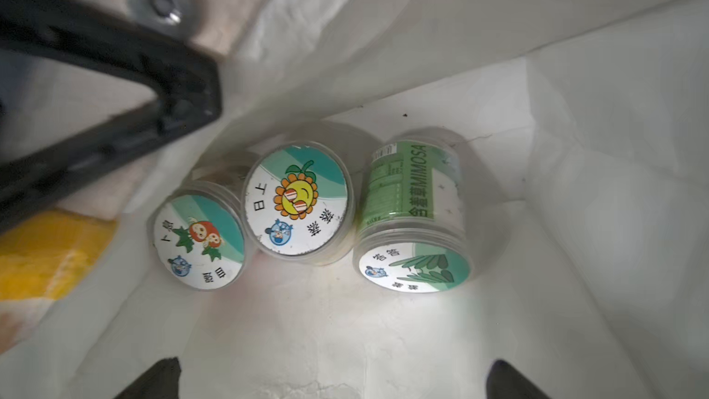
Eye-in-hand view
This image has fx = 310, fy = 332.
I want to know how far the sunflower lid @ 298,184 is from the camera.
It's about 20.9 cm away.
Does the sunflower lid @ 298,184 surpass 10 cm in width?
Nope
